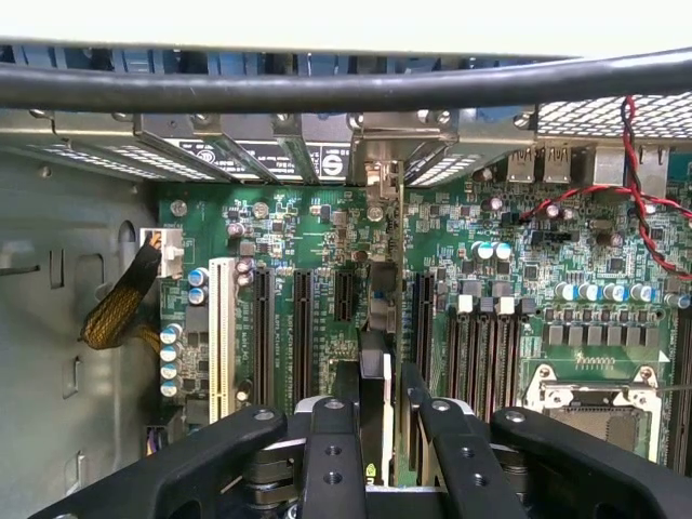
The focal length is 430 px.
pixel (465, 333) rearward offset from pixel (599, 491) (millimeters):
140
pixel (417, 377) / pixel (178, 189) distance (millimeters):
153
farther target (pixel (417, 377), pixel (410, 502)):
pixel (417, 377)
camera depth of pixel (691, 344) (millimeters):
223
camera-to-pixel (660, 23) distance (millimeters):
67
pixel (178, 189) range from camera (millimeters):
217
